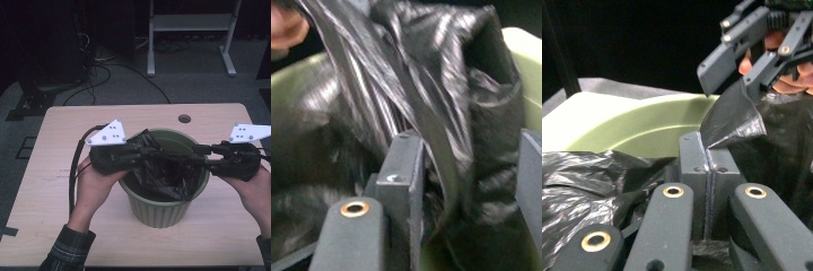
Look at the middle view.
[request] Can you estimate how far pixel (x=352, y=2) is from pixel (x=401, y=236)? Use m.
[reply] 0.122 meters
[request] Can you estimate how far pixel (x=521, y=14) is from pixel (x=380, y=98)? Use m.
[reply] 1.466 meters
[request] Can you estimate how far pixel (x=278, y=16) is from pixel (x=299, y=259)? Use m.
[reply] 0.153 meters
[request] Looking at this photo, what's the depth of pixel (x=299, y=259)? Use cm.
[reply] 7.1 centimeters
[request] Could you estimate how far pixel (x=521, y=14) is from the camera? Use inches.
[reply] 56.2 inches
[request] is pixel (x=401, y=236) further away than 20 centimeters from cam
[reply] No
